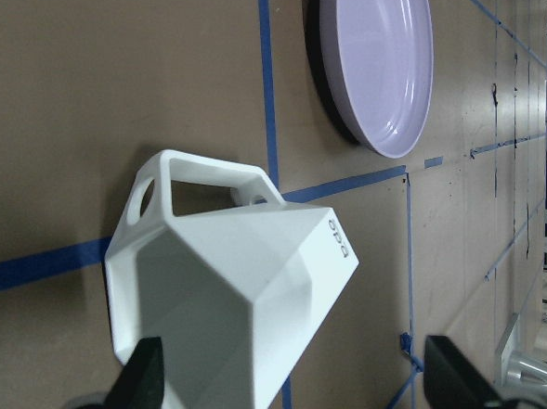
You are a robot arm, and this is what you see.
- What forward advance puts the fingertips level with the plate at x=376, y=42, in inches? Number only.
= 9.4
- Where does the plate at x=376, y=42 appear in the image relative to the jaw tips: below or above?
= above
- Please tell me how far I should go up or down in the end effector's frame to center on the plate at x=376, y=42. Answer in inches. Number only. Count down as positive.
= -6.4
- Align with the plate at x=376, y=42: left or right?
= right
